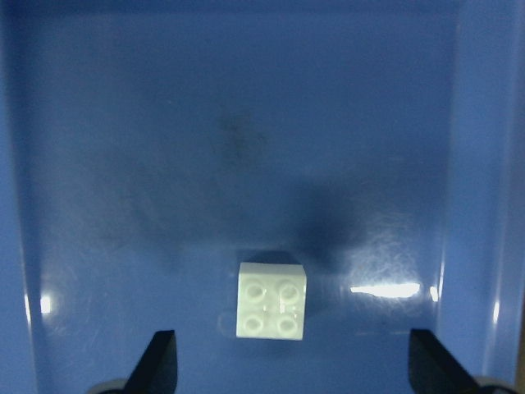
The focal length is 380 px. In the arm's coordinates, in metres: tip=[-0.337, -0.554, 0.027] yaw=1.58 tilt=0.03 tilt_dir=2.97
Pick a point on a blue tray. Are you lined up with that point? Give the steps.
Blue tray: at (186, 139)
Going straight down, the gripper lands at: (290, 315)
Gap right in the image ≈ -0.050 m
Gap up in the image ≈ 0.085 m
Image right, in the arm's axes = (cos(yaw), sin(yaw)) = (cos(1.58), sin(1.58)) = (-0.009, 1.000)
Image up, in the arm's axes = (-sin(yaw), cos(yaw)) = (-1.000, -0.009)
Move = gap right × image right + gap up × image up = -0.050 × (-0.009, 1.000) + 0.085 × (-1.000, -0.009) = (-0.085, -0.051) m
New position = tip + move = (-0.337, -0.554) + (-0.085, -0.051) = (-0.422, -0.605) m
Distance to move = √((-0.085)² + (-0.051)²) = 0.099 m
Lined up (within 0.02 m)? 0.099 ≥ 0.02, so no
